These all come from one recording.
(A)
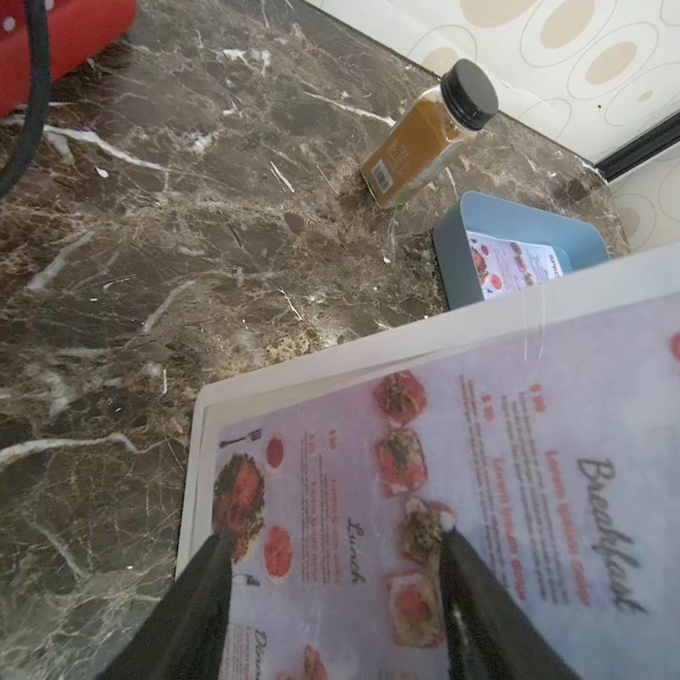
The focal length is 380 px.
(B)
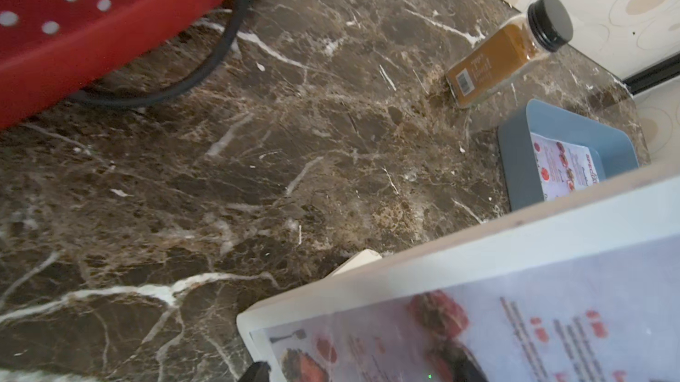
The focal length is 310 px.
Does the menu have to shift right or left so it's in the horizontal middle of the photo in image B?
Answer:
left
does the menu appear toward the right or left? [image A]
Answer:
right
